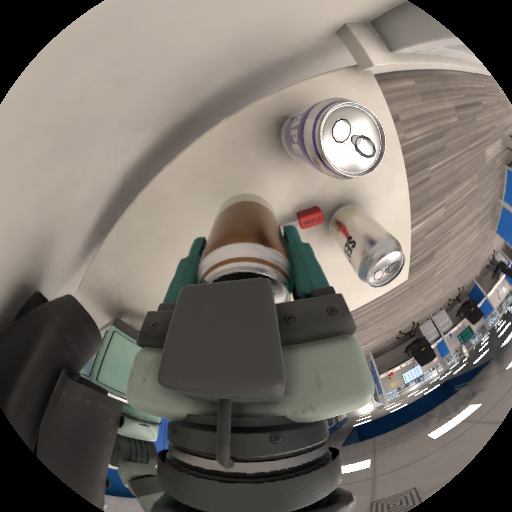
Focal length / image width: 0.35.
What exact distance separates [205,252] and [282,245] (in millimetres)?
50

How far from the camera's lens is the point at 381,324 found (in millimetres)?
2426

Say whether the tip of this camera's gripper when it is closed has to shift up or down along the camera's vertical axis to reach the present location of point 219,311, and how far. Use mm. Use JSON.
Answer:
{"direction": "down", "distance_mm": 26}

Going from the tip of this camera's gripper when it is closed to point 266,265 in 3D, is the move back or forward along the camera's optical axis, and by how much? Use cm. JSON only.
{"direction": "back", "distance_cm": 6.3}

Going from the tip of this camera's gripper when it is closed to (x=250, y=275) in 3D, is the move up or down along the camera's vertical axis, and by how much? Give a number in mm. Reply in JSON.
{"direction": "down", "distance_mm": 21}

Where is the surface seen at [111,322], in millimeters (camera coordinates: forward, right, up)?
(318, -355, -163)

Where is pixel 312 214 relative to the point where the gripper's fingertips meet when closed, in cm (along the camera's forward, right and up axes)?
(7.1, 8.5, 4.5)

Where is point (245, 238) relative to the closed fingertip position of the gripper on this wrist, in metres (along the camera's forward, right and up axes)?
(-0.056, 0.003, 0.000)

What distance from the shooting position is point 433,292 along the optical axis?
82.61 inches

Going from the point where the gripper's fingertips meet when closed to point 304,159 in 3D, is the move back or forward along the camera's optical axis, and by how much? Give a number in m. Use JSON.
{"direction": "back", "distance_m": 0.026}

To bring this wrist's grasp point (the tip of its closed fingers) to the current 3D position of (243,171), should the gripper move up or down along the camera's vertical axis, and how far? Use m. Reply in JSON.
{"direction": "up", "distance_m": 0.098}

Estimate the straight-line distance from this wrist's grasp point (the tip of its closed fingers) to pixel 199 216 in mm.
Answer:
124

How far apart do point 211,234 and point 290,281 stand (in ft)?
0.21

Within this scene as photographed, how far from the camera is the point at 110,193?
0.23 metres

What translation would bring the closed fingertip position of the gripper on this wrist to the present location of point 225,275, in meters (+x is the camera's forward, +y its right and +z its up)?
(-0.064, -0.007, -0.021)

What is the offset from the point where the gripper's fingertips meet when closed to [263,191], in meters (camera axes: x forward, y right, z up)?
(0.072, 0.019, 0.076)

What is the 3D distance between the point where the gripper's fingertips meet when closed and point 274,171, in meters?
0.12

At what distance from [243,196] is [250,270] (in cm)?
9.9

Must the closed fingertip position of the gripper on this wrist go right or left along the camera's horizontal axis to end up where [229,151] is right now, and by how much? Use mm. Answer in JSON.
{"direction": "left", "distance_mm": 24}

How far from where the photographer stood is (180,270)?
11.5 cm
